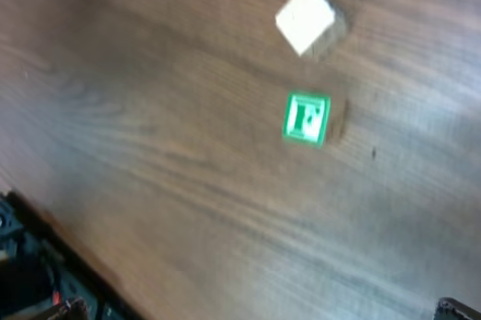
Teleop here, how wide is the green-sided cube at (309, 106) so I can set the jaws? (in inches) 1.1 in
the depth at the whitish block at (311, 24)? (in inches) 8.4 in
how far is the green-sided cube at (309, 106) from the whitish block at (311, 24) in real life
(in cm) 4.8 cm
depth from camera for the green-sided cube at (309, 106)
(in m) 0.221 m
